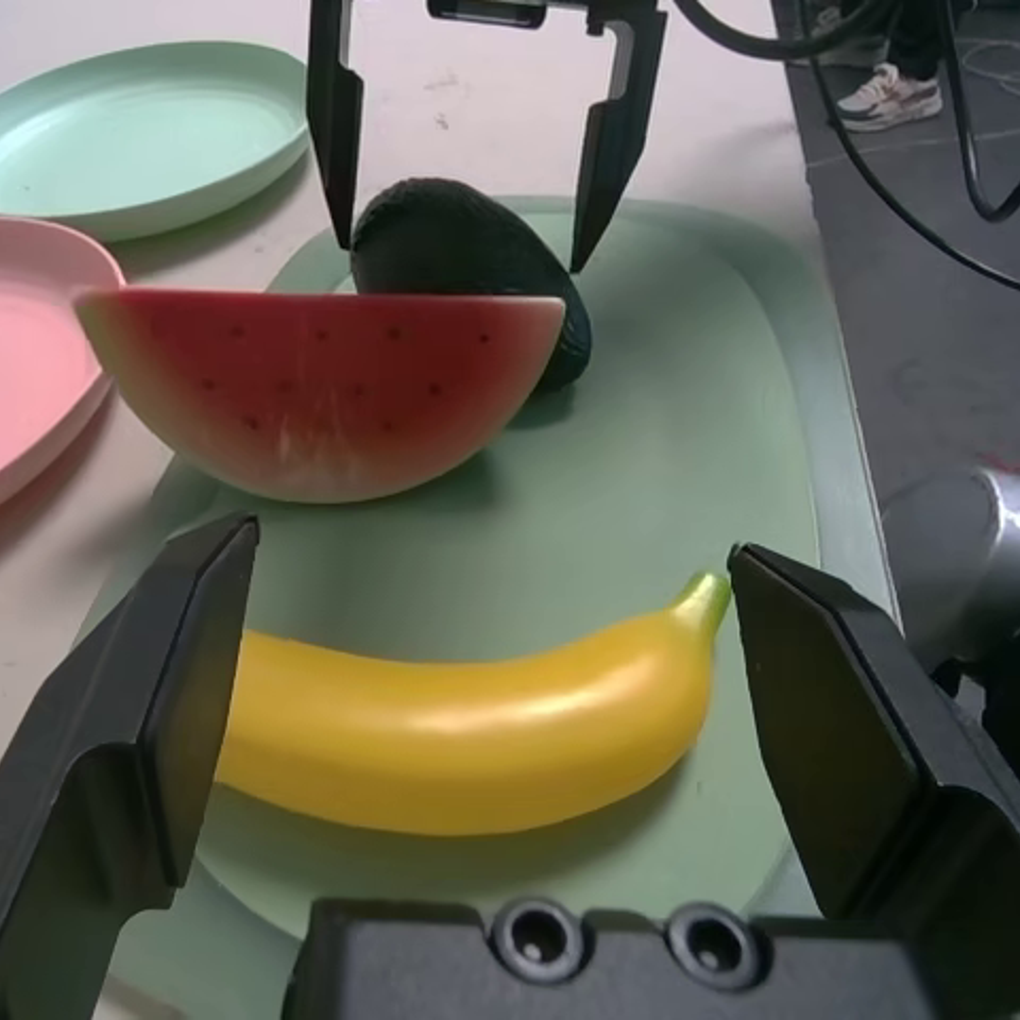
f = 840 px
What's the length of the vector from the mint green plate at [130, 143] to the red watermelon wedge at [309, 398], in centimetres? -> That's roughly 29.4 centimeters.
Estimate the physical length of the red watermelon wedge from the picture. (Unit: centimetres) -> Approximately 10.6 centimeters.
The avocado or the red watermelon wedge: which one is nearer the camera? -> Pretty sure it's the red watermelon wedge.
